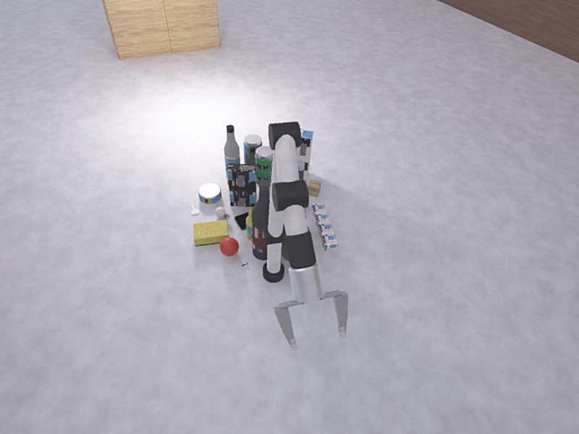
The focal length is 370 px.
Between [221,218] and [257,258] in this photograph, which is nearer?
[257,258]

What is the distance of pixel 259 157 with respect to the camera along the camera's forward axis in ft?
4.479

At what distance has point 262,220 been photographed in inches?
42.29

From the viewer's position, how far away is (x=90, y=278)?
1123 mm

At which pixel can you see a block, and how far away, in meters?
(314, 188), 1.412 meters

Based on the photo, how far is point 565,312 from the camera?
112.7cm

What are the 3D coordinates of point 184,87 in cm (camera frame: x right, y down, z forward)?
(-57.7, -71.1, 201.3)

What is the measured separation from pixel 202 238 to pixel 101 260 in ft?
1.056

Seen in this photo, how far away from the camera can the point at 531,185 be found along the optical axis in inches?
61.49

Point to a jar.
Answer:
(263,163)

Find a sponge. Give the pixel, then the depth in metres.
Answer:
(210, 232), 1.230 metres

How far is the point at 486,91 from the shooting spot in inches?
85.46

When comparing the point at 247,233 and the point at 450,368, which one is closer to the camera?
the point at 450,368

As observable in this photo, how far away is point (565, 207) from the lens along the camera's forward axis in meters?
1.475

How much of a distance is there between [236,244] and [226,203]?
25.4cm

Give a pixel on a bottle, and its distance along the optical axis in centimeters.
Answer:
(231, 148), 137.6 centimeters

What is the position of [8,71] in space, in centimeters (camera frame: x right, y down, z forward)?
(-155.7, -80.8, 203.5)

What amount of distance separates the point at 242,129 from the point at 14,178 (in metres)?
0.941

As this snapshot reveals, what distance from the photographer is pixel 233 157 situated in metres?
1.399

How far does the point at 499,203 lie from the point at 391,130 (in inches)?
23.98

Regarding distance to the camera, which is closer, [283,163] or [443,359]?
[283,163]
